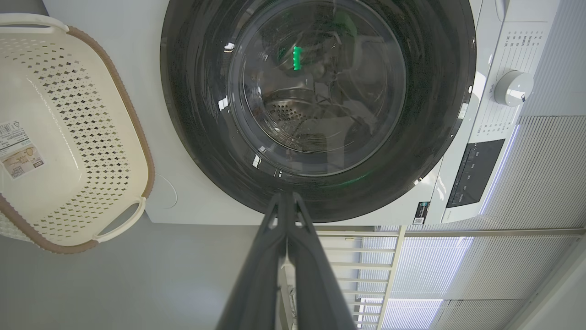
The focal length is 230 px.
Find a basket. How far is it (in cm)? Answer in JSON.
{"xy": [64, 133], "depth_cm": 36.9}
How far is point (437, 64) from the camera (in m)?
0.287
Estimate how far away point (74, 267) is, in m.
0.379
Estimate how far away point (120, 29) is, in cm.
32.5
